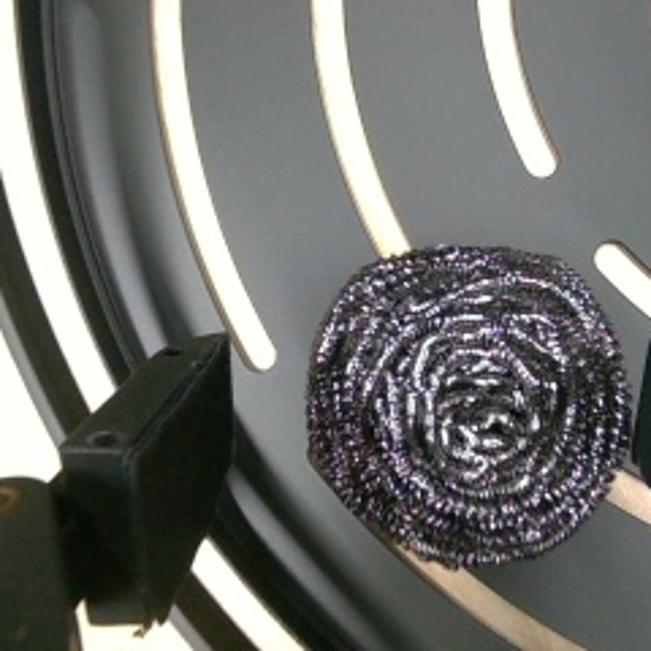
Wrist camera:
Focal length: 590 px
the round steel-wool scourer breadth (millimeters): 56
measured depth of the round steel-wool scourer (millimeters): 102
